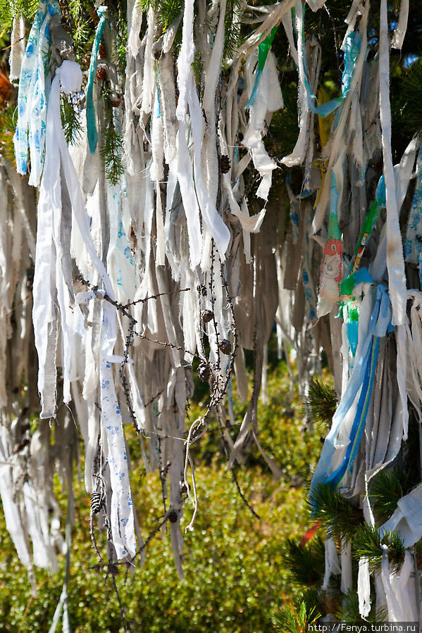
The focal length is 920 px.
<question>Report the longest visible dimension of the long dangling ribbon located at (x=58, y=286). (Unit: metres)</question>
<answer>0.675m</answer>
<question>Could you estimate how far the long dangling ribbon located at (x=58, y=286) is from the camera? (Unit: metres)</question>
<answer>1.225m</answer>
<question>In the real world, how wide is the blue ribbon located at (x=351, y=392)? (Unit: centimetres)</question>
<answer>3.7cm</answer>
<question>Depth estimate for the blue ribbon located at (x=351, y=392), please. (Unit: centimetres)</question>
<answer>136.0cm</answer>
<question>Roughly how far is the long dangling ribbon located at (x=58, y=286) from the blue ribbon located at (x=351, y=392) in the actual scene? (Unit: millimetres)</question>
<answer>462mm</answer>
